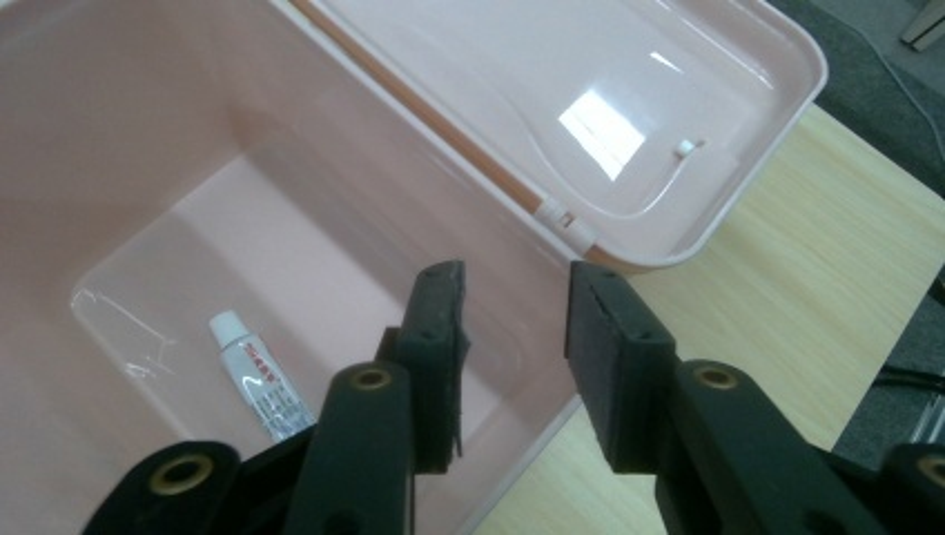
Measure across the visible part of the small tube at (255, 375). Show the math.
True size ~ 2.2 cm
Edges: (238, 387), (275, 362)
Apparent size = sqrt((275 - 238)**2 + (387 - 362)**2) = 45 px
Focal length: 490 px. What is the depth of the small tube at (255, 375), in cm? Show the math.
Distance from the camera = focal length * true size / apparent size = 490 * 2.2 / 45 = 24.0 cm
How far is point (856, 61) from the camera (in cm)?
110.1
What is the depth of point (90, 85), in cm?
18.9
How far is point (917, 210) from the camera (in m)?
0.303
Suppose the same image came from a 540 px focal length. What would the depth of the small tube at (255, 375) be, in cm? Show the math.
Distance from the camera = focal length * true size / apparent size = 540 * 2.2 / 45 = 26.4 cm
